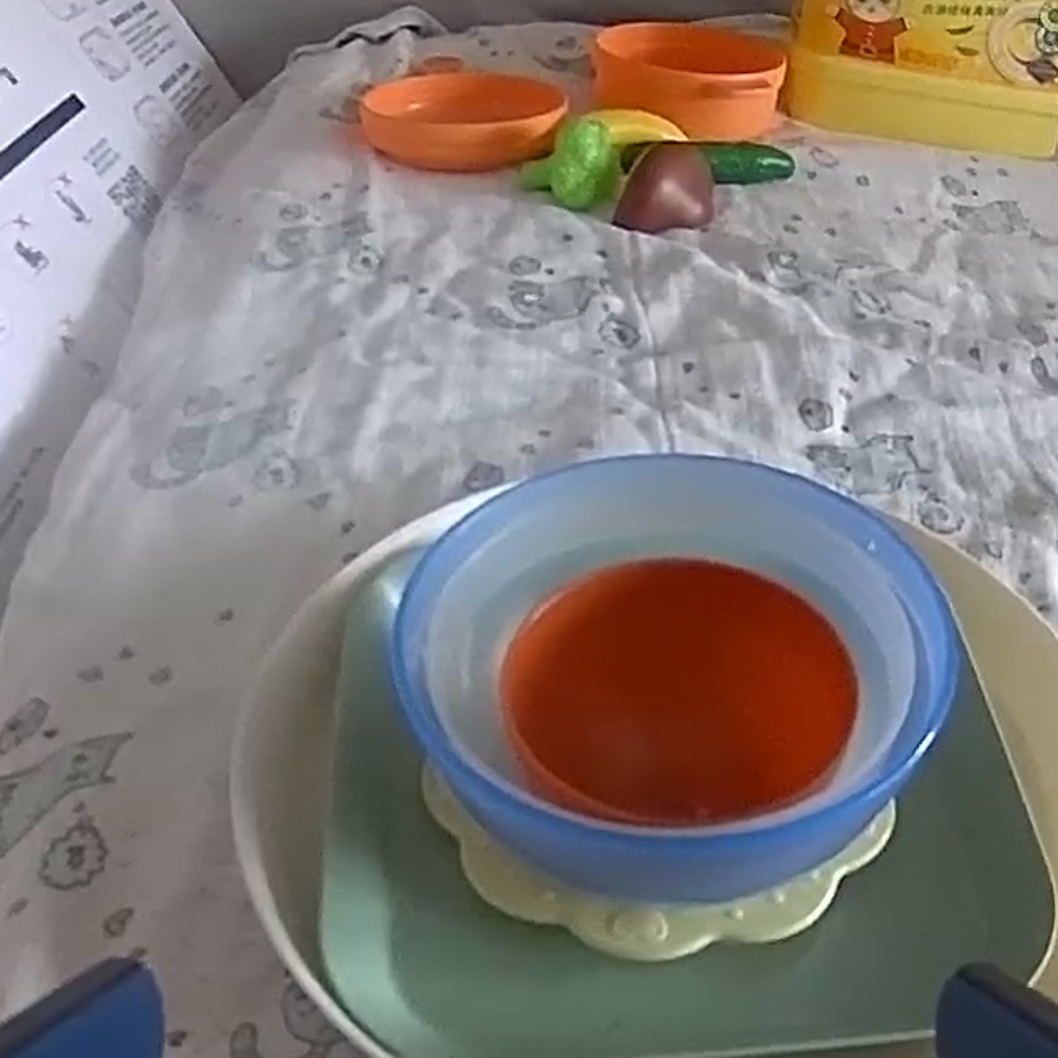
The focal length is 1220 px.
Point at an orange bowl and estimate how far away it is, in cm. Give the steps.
Location: (679, 689)
Edge pixels: (499, 692), (857, 692)
Span in pixels = 857 - 499 = 358 px
Real span ≈ 6.6 cm
Distance = focal length · real span / span in pixels = 1220 · 6.6 / 358 = 22.5 cm
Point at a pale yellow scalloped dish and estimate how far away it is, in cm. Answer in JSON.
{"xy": [661, 921], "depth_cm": 21.9}
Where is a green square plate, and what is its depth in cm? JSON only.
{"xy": [632, 1001], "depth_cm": 21.6}
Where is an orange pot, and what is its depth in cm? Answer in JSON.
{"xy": [687, 79], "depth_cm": 48.9}
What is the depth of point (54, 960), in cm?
22.9
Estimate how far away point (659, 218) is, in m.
0.448
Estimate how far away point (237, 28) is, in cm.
66.5
